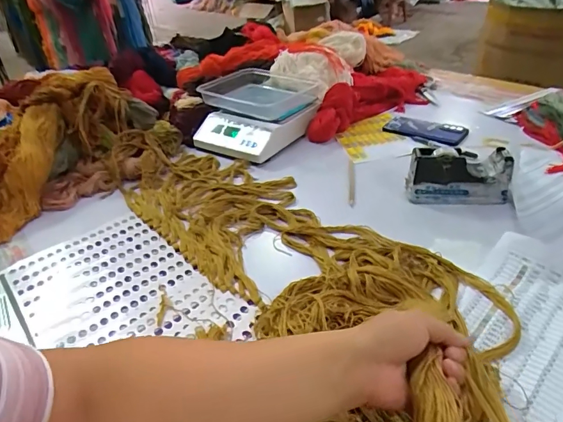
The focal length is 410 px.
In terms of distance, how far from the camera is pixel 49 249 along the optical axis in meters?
0.636

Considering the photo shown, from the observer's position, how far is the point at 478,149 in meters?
0.783

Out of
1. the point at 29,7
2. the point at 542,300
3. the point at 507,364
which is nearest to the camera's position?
the point at 507,364

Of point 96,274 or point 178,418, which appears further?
point 96,274

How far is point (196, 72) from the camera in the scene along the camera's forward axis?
1.111 metres

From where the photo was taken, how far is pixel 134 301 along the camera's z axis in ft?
1.760

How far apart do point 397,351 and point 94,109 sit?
0.698 m

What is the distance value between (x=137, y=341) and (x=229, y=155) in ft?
1.856

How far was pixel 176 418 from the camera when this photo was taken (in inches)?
12.14

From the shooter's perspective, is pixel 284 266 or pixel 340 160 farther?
pixel 340 160

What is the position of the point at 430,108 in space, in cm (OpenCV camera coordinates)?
(35.3, -24.4, 97.1)

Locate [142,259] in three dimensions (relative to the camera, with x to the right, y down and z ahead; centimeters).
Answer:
(-20.4, 7.2, 60.2)

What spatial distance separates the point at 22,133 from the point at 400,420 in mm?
772

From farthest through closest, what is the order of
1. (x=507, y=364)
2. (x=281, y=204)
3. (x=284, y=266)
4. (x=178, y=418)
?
1. (x=281, y=204)
2. (x=284, y=266)
3. (x=507, y=364)
4. (x=178, y=418)

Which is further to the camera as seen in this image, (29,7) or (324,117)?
(29,7)

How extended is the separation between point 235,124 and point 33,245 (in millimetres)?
436

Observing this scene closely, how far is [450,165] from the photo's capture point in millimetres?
629

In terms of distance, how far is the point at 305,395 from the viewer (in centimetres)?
31.8

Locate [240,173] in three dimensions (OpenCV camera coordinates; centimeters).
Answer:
(-7.9, -7.3, 79.8)

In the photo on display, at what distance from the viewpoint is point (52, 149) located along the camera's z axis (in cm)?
75.8

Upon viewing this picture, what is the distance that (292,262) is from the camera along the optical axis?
583 millimetres

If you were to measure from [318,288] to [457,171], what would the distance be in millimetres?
308

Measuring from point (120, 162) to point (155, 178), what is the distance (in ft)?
0.248
